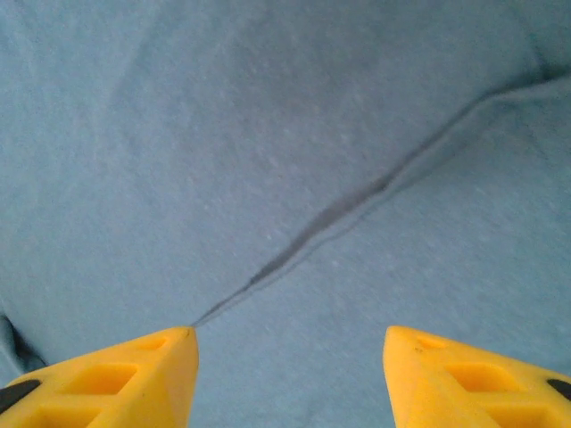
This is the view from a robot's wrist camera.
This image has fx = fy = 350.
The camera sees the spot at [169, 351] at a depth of 3 inches.
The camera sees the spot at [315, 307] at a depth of 7 inches.
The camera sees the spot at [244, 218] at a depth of 7 inches.
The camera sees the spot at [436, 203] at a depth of 6 inches.
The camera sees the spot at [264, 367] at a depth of 8 inches.
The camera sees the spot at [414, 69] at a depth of 5 inches.
